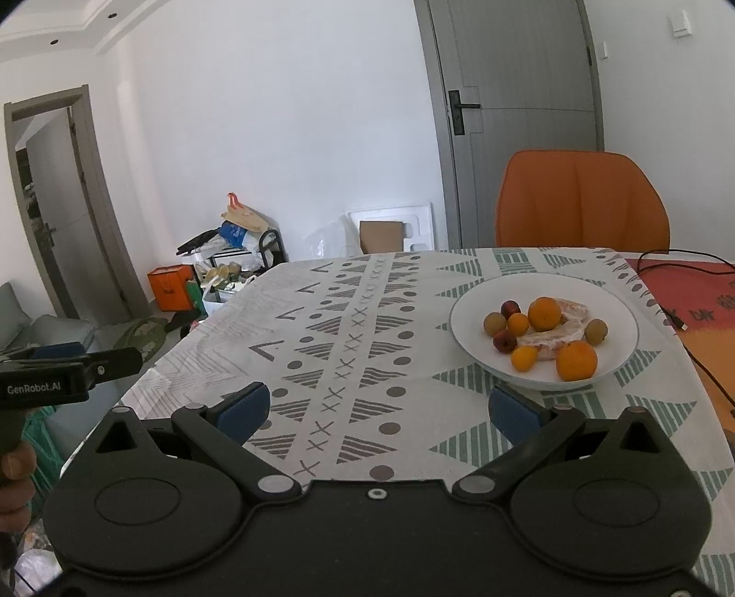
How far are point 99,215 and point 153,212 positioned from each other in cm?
53.5

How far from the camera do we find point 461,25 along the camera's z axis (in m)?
1.241

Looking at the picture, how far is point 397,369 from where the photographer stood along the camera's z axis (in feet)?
1.177

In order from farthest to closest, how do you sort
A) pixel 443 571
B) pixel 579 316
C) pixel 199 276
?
pixel 199 276 > pixel 579 316 > pixel 443 571

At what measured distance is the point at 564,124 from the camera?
1373 millimetres

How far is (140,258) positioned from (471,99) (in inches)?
104.43

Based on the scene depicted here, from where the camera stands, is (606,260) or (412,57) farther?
(412,57)

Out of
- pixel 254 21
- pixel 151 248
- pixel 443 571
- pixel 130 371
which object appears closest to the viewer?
pixel 443 571

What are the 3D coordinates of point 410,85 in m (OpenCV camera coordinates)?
(0.162, -1.104, 1.473)

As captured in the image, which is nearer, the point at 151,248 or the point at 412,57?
the point at 412,57

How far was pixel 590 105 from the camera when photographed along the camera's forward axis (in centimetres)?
127.8

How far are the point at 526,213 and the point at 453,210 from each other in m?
1.050

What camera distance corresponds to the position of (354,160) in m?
1.739

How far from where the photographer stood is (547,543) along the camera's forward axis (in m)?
0.038

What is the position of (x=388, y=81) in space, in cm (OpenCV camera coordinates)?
(5.4, -113.3, 148.8)

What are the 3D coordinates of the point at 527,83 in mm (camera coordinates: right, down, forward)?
(736, -1091, 1324)

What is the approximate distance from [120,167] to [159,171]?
0.452m

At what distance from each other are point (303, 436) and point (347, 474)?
0.065 metres

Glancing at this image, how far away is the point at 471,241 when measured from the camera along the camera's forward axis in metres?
1.804

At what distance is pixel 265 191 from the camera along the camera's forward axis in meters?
1.936

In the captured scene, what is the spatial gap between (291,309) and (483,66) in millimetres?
1573

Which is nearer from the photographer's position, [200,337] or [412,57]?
[200,337]

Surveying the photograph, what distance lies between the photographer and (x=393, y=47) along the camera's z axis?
1.383 meters
